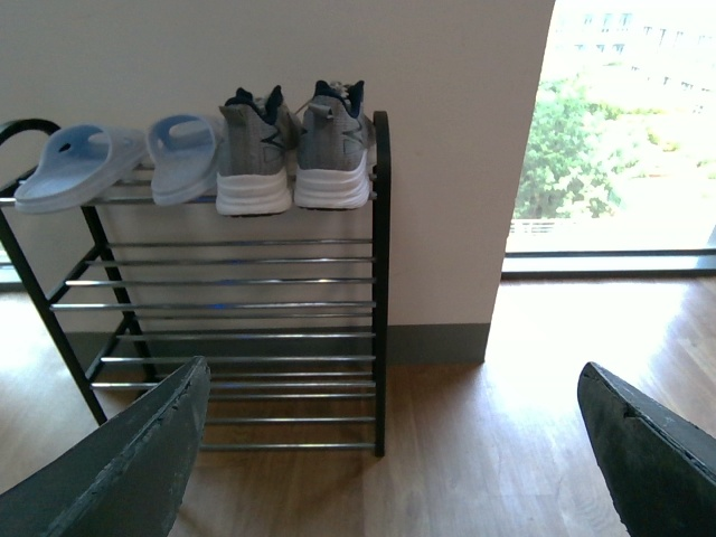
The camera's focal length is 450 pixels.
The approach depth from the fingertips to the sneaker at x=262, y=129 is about 39.0 cm.
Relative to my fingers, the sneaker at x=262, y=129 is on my left.
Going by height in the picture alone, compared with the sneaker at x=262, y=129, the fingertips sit lower.
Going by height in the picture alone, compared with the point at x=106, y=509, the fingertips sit higher.
